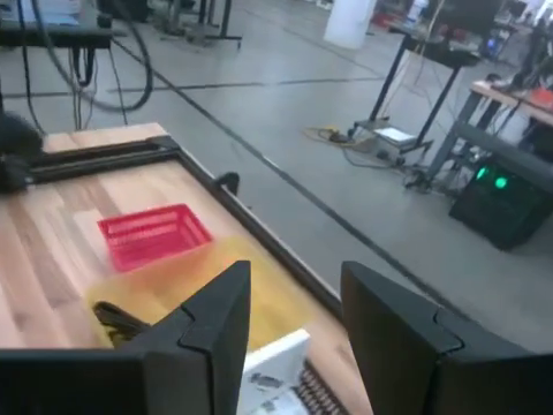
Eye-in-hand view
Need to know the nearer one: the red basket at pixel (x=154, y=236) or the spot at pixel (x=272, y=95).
I'd say the red basket at pixel (x=154, y=236).
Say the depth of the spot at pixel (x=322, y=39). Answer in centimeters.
Roughly 572.8 centimeters.
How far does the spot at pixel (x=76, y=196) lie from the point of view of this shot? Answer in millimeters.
It's about 682 millimeters away.
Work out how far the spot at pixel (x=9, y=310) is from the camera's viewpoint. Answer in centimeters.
It's roughly 47.6 centimeters from the lens.
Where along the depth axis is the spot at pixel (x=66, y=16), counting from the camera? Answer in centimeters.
102.1 centimeters or so.
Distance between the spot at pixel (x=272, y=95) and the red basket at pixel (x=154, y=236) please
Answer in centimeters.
I'd say 357.9 centimeters.
